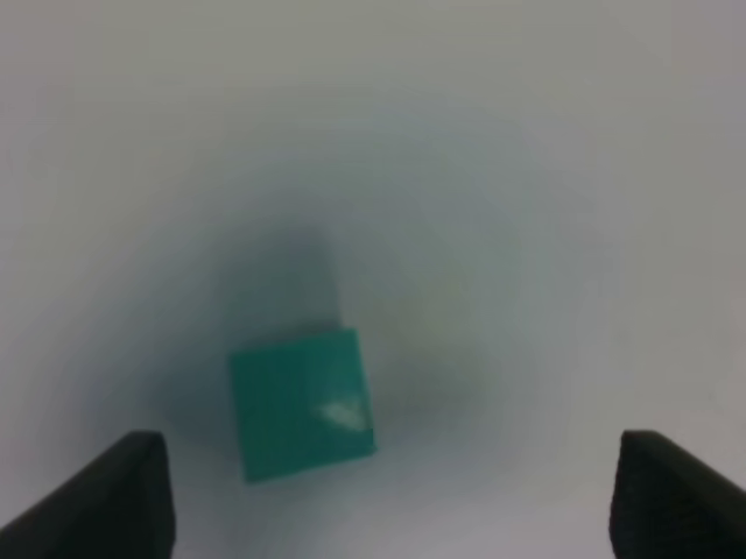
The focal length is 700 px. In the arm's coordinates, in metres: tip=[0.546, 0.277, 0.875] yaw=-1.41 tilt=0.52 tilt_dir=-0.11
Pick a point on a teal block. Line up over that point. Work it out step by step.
Teal block: pixel (298, 390)
Where the gripper would land: (344, 410)
Error right in the picture ≈ -0.014 m
Error up in the picture ≈ 0.006 m
Picture right, in the arm's axes = (cos(yaw), sin(yaw)) = (cos(-1.41), sin(-1.41)) = (0.160, -0.987)
Picture up, in the arm's axes = (-sin(yaw), cos(yaw)) = (0.987, 0.160)
Move = error right × picture right + error up × picture up = -0.014 × (0.160, -0.987) + 0.006 × (0.987, 0.160) = (0.004, 0.015) m
New position = tip + move = (0.546, 0.277) + (0.004, 0.015) = (0.550, 0.292) m
Distance to move = √(0.004² + 0.015²) = 0.016 m
Lined up already (within 0.02 m)? 0.016 < 0.02, so yes
